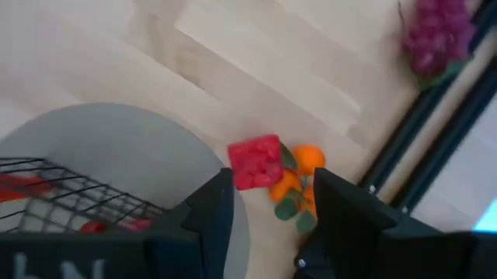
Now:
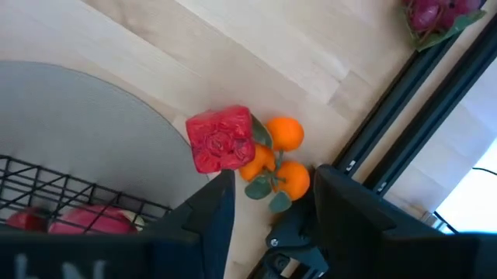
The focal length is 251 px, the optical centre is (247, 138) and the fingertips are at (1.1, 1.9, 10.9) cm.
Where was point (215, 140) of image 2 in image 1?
[251, 161]
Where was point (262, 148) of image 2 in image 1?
[289, 171]
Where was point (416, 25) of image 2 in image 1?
[418, 70]
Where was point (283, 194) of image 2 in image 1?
[308, 212]
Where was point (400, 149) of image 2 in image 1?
[418, 175]
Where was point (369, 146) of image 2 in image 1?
[387, 171]
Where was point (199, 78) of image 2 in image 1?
[238, 115]
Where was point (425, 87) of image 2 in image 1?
[435, 119]
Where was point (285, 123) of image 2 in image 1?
[309, 150]
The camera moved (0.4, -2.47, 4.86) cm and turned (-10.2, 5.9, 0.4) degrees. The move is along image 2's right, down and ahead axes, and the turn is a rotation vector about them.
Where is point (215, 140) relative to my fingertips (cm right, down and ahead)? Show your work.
In image 1: (251, 161)
Lens distortion: small
Corrected for the turn = (251, 161) rotated by (10.2, -5.9, -0.4) degrees = (225, 116)
Shift in y = 116 - 140 = -24 px
Pixels from centre = 116 - 138 = -22 px
Depth = (focal length * move down - pixels from centre * move ahead) / shift = (251 * (-2.47) - (-22) * 4.86) / (-24) = (-619.97 - (-106.92)) / (-24) = -513.05 / (-24) = 21.4 cm
Right of the camera = (x - centre x) * depth / focal length = (215 - 247) * 21.4 / 251 = -2.7 cm
Down from the camera = (y - centre y) * depth / focal length = (140 - 138) * 21.4 / 251 = 0.2 cm
From the fingertips = (right, down, depth) - fingertips = (-2.7, 0.2, 21.4) - (1.1, 1.9, 10.9) = (-3.8, -1.7, 10.5) cm
Between the fingers? no
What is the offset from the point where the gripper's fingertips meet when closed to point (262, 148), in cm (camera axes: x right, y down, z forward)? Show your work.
In image 1: (289, 171)
Lens distortion: small
Corrected for the turn = (289, 171) rotated by (10.2, -5.9, -0.4) degrees = (263, 126)
Shift in y = 126 - 148 = -22 px
Pixels from centre = 126 - 138 = -12 px
Depth = (focal length * move down - pixels from centre * move ahead) / shift = (251 * (-2.47) - (-12) * 4.86) / (-22) = (-619.97 - (-58.32)) / (-22) = -561.65 / (-22) = 25.5 cm
Right of the camera = (x - centre x) * depth / focal length = (262 - 247) * 25.5 / 251 = 1.5 cm
Down from the camera = (y - centre y) * depth / focal length = (148 - 138) * 25.5 / 251 = 1.0 cm
From the fingertips = (right, down, depth) - fingertips = (1.5, 1.0, 25.5) - (1.1, 1.9, 10.9) = (0.4, -0.9, 14.6) cm
Between the fingers? no
